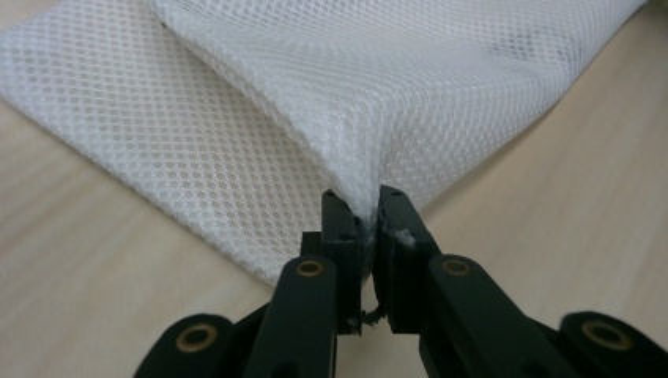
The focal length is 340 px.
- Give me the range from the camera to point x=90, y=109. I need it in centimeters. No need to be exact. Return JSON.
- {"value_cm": 13}
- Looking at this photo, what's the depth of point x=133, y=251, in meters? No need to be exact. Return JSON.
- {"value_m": 0.12}
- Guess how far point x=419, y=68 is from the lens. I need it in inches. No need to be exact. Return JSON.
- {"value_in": 6}
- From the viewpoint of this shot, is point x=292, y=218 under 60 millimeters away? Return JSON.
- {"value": false}
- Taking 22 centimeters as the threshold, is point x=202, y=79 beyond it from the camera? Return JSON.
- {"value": false}
